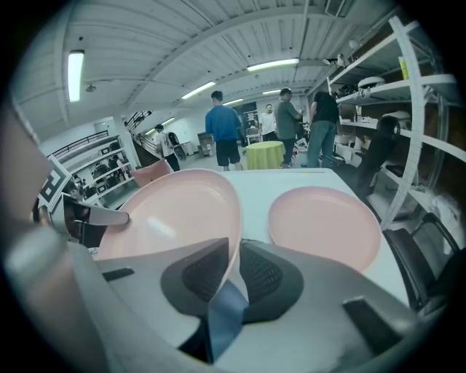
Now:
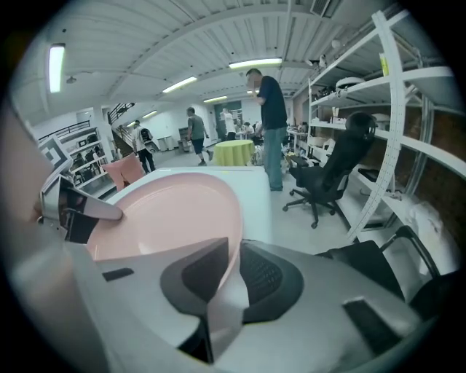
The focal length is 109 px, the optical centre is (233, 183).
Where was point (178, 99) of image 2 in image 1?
[195, 105]
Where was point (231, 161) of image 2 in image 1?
[265, 162]
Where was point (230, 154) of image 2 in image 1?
[264, 155]
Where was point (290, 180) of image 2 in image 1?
hidden
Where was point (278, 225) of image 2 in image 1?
hidden
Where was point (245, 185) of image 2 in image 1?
[332, 184]
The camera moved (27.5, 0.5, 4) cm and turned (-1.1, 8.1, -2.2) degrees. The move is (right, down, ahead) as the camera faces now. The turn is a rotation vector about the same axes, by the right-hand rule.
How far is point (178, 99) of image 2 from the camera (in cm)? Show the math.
In image 1: (195, 105)
Lens distortion: too large to triangulate
Depth by eye ≈ 417.1 cm
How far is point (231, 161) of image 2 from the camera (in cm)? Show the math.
In image 1: (265, 162)
Lens distortion: small
With the camera's turn undone = (265, 162) rotated by (1.1, -8.1, 2.2) degrees = (250, 161)
Parallax in x = 250 - 231 = 19 px
Pixels from centre = 250 - 233 = 17 px
Depth = (focal length * move right - pixels from centre * move ahead) / parallax = (109 * 27.5 - 17 * 4) / 19 = (2997.5 - 68) / 19 = 2929.5 / 19 = 154.2 cm
